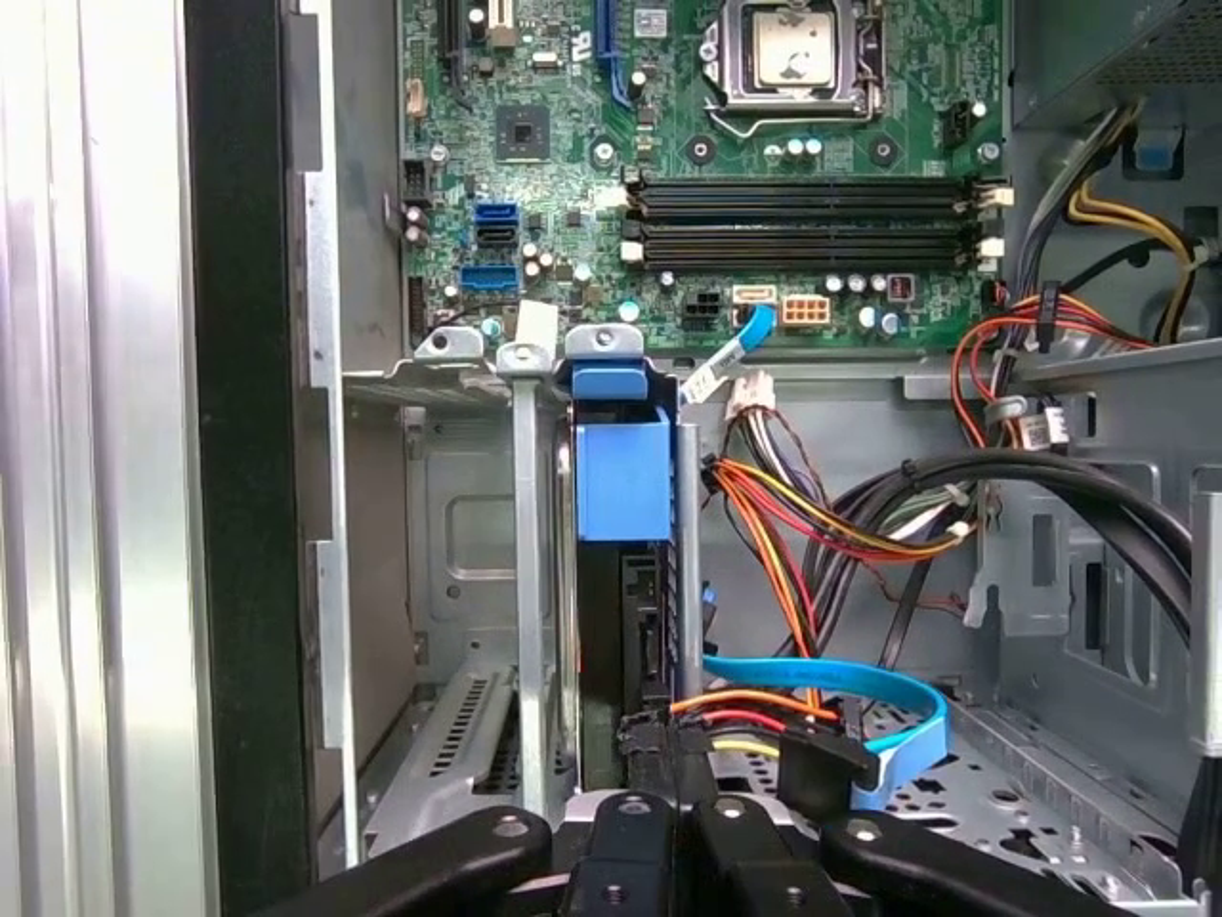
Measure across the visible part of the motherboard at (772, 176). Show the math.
Physical size ≈ 24.7 cm
Edge pixels: (401, 176), (1001, 176)
Size in pixels = 1001 - 401 = 600 px
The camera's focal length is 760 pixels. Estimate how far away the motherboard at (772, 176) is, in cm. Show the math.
Distance from the camera = focal length * physical size / size in pixels = 760 * 24.7 / 600 = 31.3 cm
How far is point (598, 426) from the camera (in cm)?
17.1
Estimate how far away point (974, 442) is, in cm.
30.4
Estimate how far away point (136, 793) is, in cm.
15.5
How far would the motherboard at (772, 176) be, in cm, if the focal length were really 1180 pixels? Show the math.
Distance from the camera = focal length * physical size / size in pixels = 1180 * 24.7 / 600 = 48.6 cm
